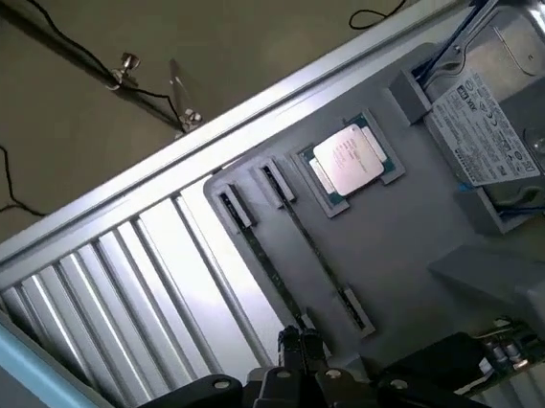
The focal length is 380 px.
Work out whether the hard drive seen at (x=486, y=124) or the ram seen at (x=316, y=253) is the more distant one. The ram
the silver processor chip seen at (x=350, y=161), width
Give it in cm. Approx. 4 cm
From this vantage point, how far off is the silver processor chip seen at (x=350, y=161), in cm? Approx. 27 cm
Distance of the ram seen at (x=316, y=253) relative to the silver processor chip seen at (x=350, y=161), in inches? Approx. 3 in
